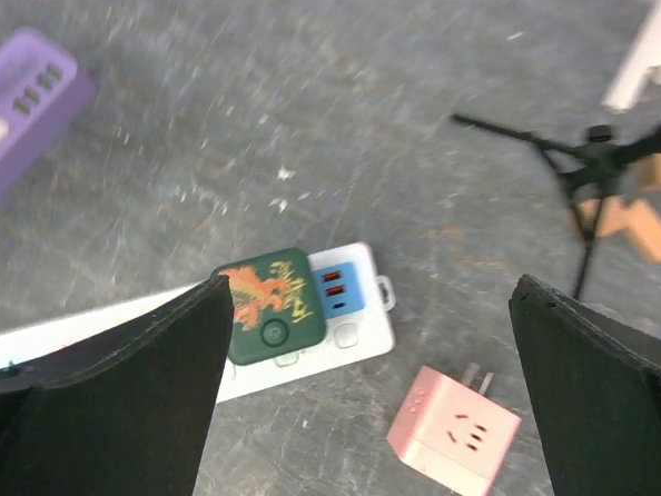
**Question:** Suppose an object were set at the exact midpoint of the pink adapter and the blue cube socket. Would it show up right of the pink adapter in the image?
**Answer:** no

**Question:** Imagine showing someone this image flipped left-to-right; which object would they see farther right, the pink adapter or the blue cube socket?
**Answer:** the blue cube socket

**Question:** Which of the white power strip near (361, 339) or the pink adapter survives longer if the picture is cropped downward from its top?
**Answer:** the pink adapter

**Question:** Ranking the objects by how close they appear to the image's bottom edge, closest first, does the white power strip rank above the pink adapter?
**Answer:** no

